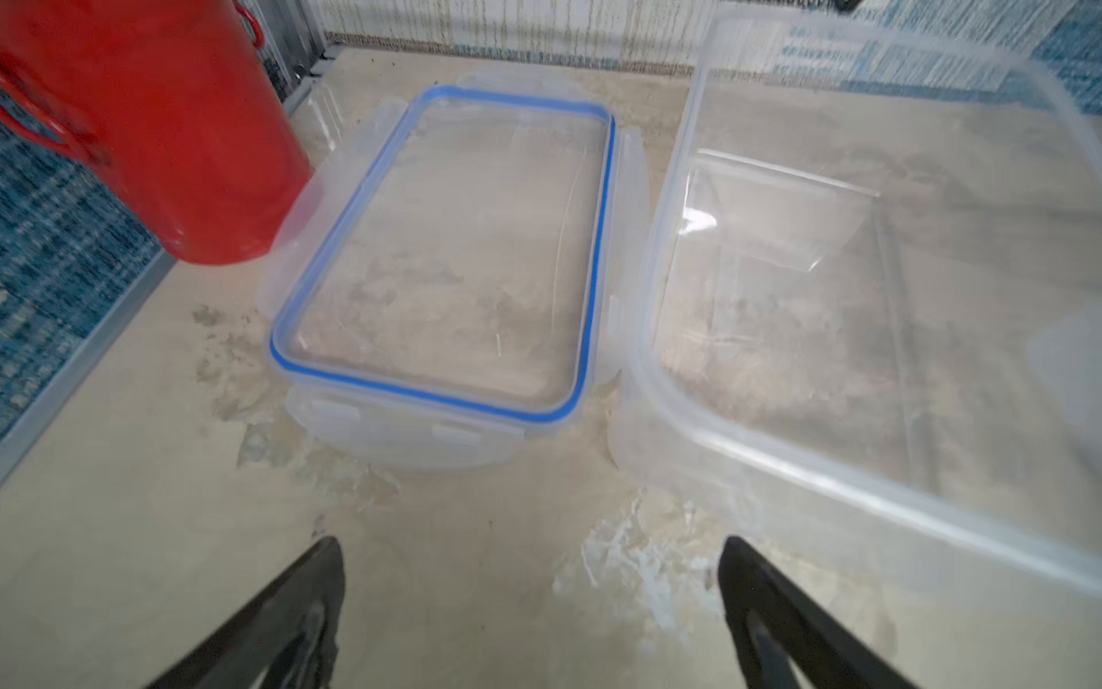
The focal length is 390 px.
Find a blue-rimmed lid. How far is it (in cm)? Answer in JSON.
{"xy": [442, 305], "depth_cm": 20.0}
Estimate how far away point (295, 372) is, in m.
0.179
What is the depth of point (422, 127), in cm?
27.9
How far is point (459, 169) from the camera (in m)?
0.256
